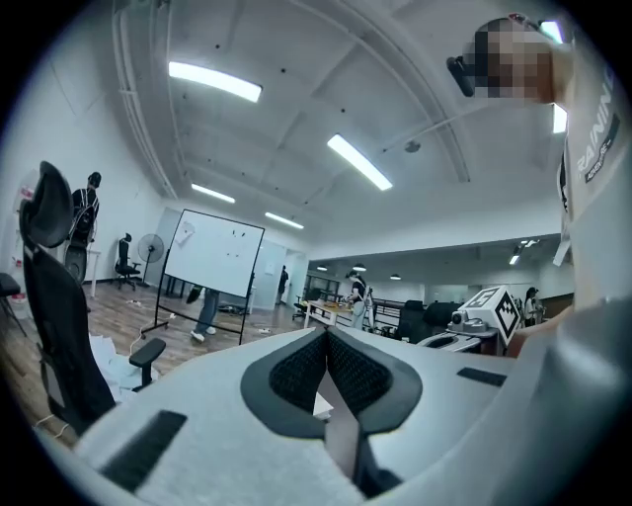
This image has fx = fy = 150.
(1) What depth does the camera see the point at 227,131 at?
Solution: 229.4 centimetres.
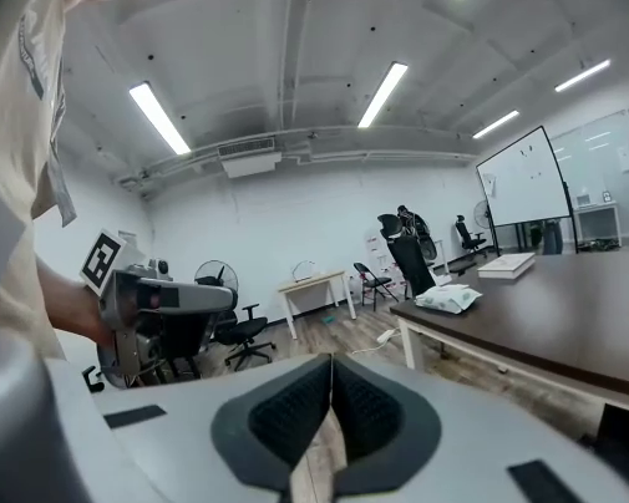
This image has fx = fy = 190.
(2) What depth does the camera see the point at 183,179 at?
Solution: 328.0 centimetres.
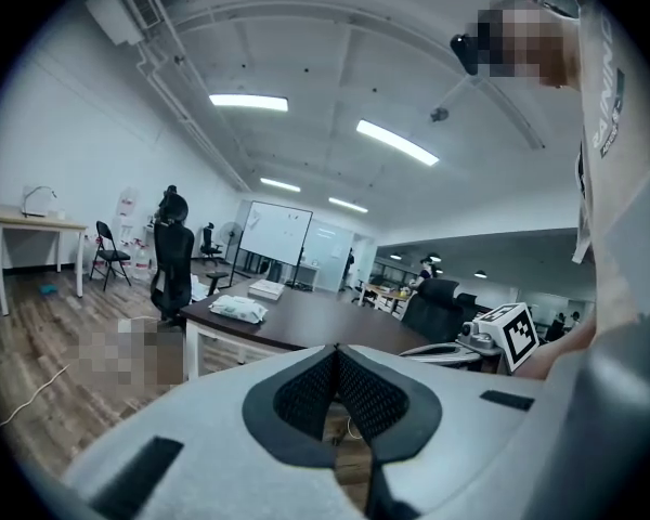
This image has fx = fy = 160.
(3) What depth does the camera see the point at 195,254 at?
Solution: 401.3 centimetres.
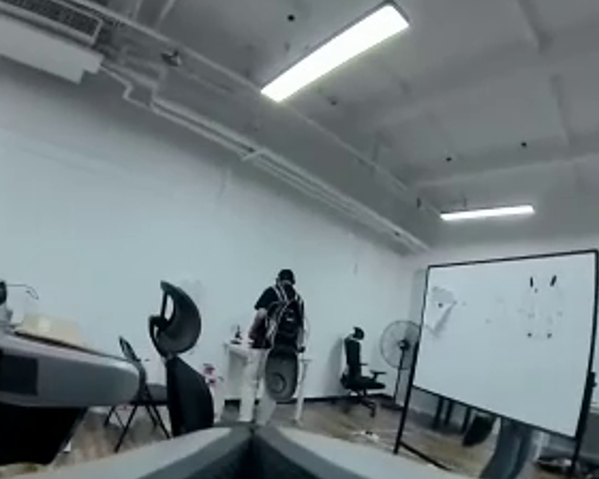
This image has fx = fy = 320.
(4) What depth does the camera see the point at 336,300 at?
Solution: 451.5 centimetres.
